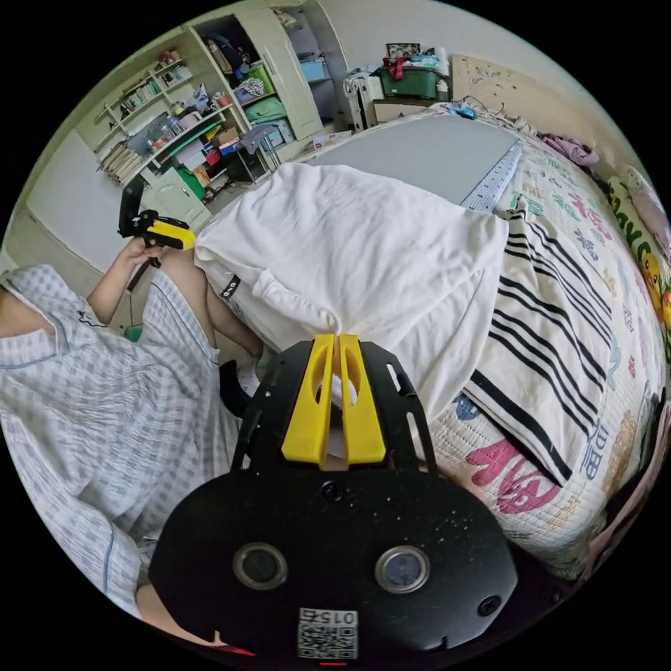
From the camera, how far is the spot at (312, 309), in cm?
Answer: 29.5 centimetres
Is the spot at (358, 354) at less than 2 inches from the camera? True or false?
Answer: false
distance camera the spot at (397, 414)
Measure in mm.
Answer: 71 millimetres
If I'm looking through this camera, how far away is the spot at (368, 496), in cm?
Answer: 4.3 centimetres
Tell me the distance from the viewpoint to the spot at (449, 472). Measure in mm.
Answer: 208 millimetres
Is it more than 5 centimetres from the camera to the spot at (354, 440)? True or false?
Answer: true
